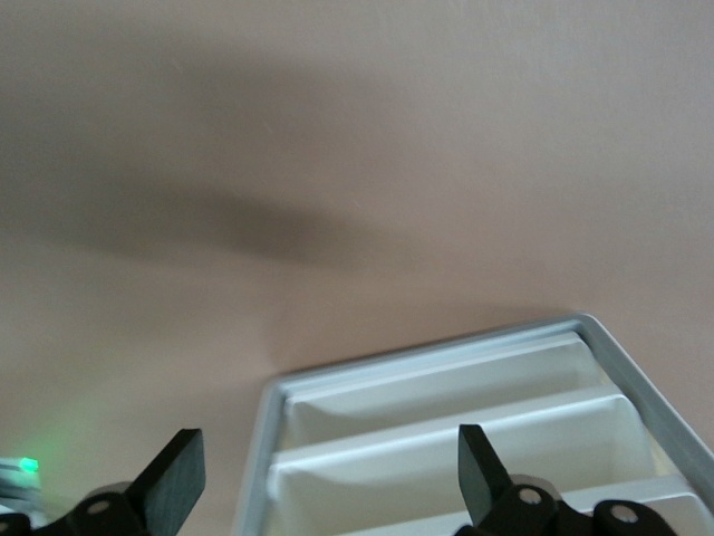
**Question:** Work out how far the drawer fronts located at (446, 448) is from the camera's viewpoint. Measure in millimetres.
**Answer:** about 303 mm

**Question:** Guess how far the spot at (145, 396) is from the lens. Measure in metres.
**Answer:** about 0.409 m

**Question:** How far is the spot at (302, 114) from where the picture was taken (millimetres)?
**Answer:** about 279 mm

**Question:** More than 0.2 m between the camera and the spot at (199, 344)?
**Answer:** yes

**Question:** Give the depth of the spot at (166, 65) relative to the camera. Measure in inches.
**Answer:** about 10.4 in

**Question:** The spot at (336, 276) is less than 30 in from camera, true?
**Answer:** yes

